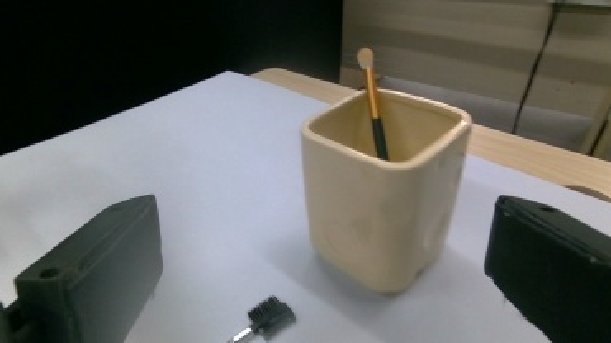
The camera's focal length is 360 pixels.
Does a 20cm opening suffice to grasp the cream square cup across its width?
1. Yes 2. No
1. Yes
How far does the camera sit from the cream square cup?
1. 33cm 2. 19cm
2. 19cm
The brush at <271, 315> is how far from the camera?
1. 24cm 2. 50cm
1. 24cm
